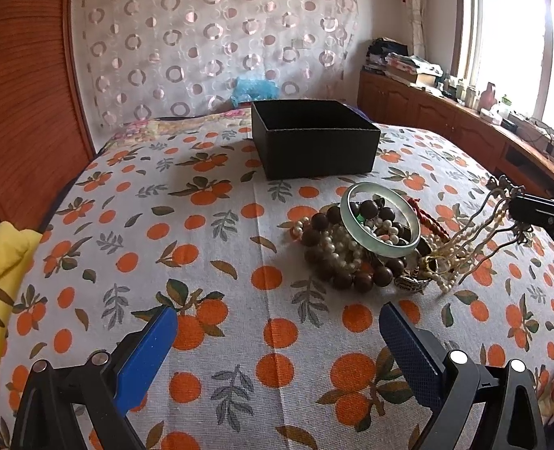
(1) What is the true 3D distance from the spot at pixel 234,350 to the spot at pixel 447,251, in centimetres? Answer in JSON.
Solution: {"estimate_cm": 17.1}
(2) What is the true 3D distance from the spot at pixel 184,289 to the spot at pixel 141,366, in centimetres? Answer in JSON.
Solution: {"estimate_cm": 9.3}
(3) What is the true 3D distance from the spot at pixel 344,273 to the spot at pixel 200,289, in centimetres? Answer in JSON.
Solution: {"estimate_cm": 9.8}
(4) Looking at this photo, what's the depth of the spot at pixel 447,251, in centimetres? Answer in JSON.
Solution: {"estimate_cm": 16.3}
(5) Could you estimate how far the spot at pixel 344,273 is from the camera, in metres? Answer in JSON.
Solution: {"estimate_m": 0.160}
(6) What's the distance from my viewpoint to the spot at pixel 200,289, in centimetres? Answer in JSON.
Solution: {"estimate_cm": 16.0}
